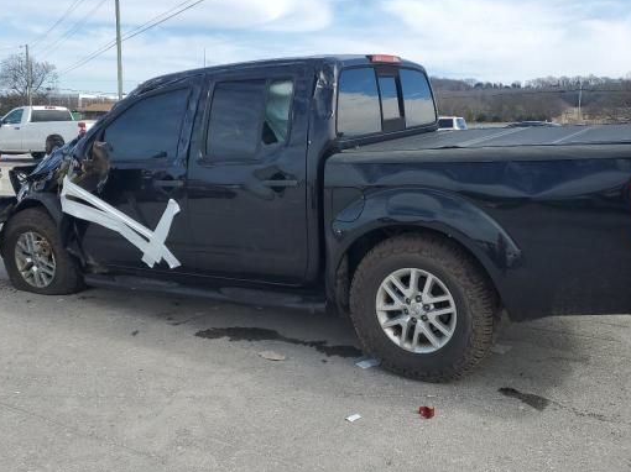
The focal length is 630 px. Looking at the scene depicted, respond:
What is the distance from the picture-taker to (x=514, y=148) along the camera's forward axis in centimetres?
321

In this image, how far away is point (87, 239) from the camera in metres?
5.12

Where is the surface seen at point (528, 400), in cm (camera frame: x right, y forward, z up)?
(118, 341, -91)

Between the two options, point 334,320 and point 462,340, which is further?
point 334,320

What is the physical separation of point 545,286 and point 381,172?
3.58 feet

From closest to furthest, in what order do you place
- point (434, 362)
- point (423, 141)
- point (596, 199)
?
point (596, 199), point (434, 362), point (423, 141)

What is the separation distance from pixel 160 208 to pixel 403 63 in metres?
2.20

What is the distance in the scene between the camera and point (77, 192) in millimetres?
5045

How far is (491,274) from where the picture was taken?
10.8 feet

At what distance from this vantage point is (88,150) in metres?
4.94

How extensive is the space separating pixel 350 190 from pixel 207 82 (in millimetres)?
1421

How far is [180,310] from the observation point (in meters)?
5.18

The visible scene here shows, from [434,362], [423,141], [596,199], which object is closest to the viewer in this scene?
[596,199]

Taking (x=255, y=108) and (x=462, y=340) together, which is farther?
(x=255, y=108)

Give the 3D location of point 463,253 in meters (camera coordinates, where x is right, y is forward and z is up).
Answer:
(0.83, 3.46, -0.10)

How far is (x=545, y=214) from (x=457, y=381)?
1.14 m

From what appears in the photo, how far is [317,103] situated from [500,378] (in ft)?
6.63

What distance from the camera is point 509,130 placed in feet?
15.0

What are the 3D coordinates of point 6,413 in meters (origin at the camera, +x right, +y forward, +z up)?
(-1.66, 3.45, -0.95)

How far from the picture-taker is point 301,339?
14.7ft

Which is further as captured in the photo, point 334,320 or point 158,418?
point 334,320

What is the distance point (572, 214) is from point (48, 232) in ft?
13.8

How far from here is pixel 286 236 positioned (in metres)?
4.02
